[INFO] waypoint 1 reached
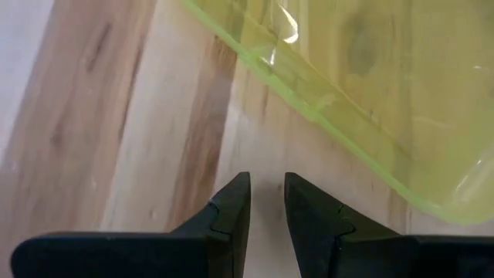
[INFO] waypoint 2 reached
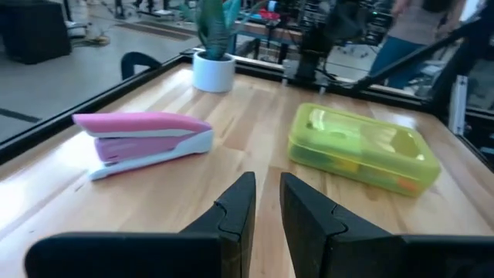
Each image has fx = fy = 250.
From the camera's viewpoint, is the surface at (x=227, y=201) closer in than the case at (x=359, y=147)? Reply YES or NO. YES.
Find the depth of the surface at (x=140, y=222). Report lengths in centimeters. 26.3 cm.
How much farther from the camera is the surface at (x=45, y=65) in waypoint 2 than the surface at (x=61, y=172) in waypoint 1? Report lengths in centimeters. 248.8 cm.
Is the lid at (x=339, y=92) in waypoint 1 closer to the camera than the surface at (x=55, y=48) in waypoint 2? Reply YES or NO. YES.
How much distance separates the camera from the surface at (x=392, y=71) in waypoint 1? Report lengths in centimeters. 13.3 cm.
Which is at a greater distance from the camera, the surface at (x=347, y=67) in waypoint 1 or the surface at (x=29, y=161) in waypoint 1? The surface at (x=347, y=67) in waypoint 1.
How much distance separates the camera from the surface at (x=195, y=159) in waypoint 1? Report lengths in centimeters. 11.2 cm.
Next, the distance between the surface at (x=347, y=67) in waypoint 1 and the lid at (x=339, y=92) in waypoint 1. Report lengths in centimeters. 1.5 cm.
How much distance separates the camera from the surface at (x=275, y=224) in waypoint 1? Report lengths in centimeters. 11.3 cm.
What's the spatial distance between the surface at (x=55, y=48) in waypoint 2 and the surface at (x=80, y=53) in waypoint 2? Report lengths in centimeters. 32.1 cm.
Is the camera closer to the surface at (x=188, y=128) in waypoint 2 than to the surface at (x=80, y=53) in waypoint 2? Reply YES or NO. YES.
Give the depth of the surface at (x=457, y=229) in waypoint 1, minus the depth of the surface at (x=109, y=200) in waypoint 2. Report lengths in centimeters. -15.4 cm.
